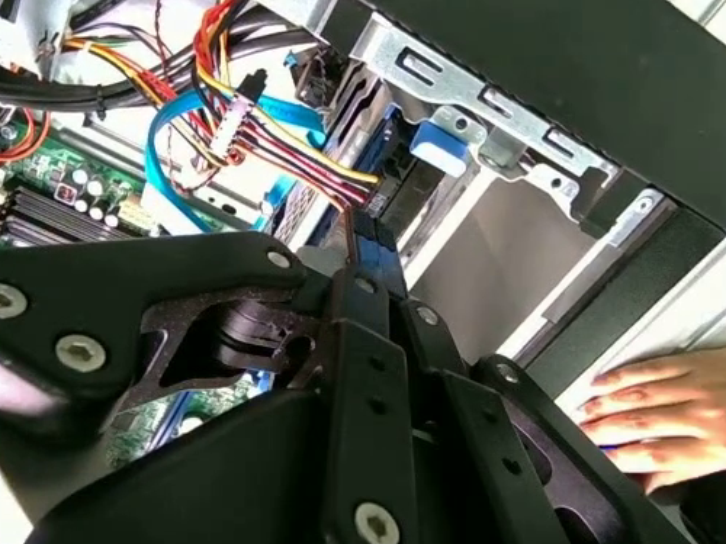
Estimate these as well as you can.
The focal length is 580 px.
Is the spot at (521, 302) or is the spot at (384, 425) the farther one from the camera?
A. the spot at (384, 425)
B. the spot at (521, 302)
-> B
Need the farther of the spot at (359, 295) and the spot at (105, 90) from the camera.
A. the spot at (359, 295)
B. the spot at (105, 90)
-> B
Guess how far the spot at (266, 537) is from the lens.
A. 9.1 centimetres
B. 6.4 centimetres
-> B
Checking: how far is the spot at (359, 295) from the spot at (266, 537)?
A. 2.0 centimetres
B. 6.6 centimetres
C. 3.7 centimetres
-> B
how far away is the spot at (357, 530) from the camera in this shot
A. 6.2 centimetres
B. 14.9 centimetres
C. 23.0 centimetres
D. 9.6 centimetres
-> A
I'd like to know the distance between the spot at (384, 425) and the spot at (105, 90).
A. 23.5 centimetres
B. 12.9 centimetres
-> A
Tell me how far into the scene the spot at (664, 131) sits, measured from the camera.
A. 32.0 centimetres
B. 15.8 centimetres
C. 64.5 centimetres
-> B
